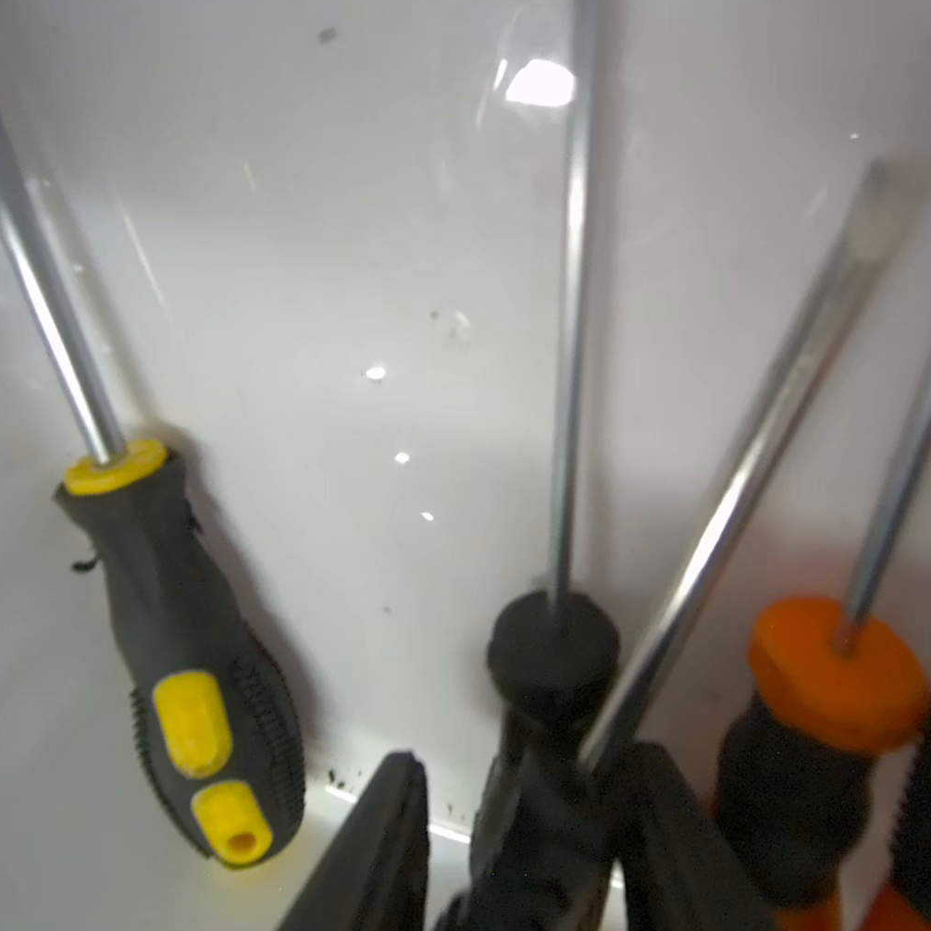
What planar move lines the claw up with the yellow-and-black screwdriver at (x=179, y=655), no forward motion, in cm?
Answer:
The offset is 5.7 cm left and 1.0 cm up.
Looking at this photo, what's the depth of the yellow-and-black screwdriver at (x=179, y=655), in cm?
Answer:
Depth: 10.4 cm.
